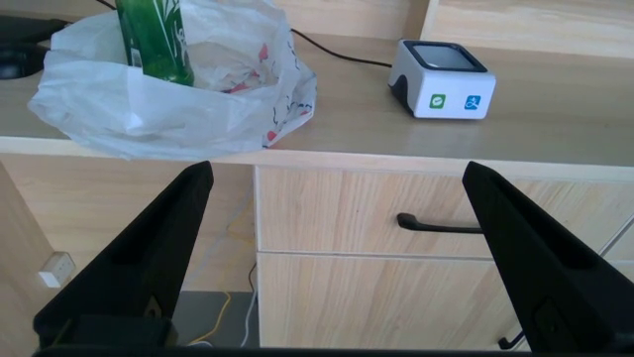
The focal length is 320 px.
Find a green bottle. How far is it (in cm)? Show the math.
Pixel: (151, 19)
Opposite edges: (125, 48), (185, 36)
Size in the image = √((185 - 125)² + (48 - 36)²) = 61 px
Real size ≈ 6.1 cm
Distance = focal length × real size / size in the image = 320 × 6.1 / 61 = 32.0 cm
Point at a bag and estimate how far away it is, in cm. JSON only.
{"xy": [133, 115], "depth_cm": 19.4}
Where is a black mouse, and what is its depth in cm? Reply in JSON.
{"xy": [21, 55], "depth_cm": 40.6}
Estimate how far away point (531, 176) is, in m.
0.33
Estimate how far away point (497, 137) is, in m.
0.36
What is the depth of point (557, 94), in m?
0.51
